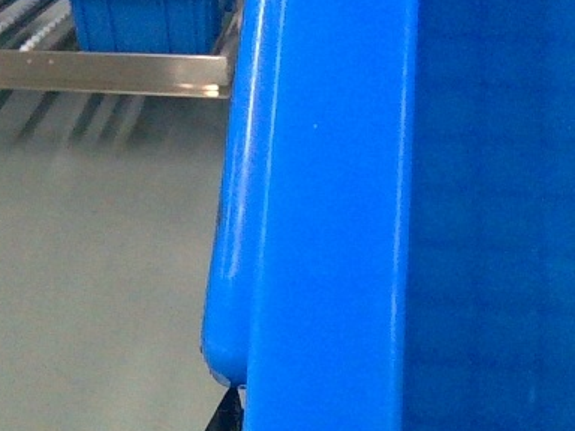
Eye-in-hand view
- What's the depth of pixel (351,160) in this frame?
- 6.7 centimeters
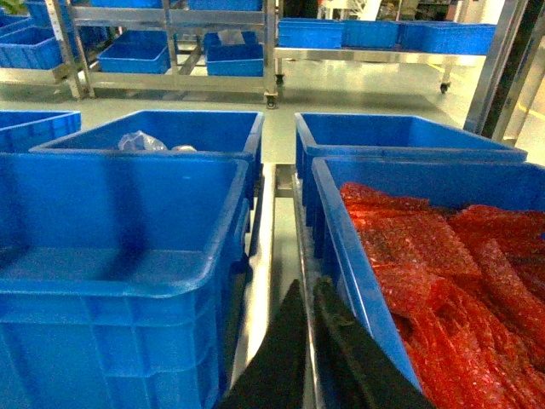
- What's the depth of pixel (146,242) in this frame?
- 56.6 centimeters
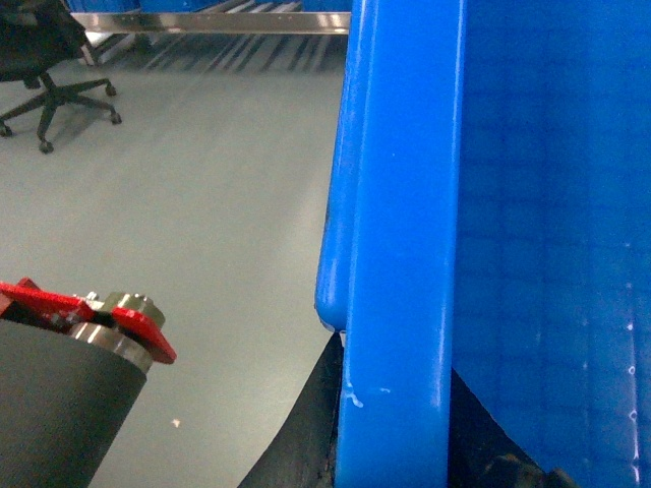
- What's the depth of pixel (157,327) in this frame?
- 38.1 centimeters
